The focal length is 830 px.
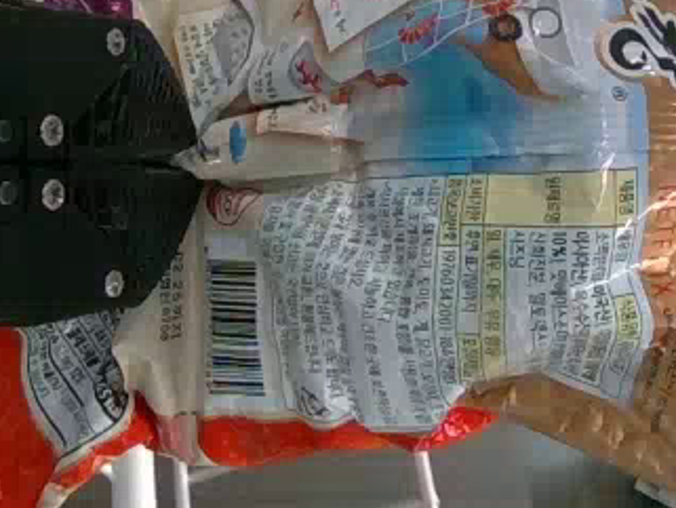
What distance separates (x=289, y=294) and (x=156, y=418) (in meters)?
0.042

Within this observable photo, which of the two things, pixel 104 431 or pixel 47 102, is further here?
pixel 104 431

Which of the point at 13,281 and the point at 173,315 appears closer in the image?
the point at 13,281

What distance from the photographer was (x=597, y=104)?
0.151 metres

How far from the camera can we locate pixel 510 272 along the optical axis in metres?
0.153

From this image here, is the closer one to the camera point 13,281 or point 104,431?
point 13,281

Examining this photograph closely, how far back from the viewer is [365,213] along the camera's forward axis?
0.167m

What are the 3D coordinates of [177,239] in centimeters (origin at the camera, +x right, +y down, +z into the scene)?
(-3.1, -0.3, 17.4)

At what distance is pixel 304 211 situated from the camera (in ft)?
0.562

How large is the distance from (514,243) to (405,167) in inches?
1.09

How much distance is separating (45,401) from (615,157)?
12.9 centimetres

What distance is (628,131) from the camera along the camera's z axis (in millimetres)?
149

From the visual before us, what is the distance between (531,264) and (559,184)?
16mm

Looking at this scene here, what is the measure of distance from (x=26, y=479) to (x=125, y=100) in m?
0.087

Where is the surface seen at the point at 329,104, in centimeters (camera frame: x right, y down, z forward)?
(-0.2, -3.2, 17.5)

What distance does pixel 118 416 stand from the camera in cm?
19.0

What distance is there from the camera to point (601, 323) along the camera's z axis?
146 mm

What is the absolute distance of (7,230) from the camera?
0.131 m

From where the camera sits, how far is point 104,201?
15.2cm

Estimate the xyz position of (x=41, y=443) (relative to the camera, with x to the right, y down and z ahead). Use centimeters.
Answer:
(-6.1, 3.9, 19.2)
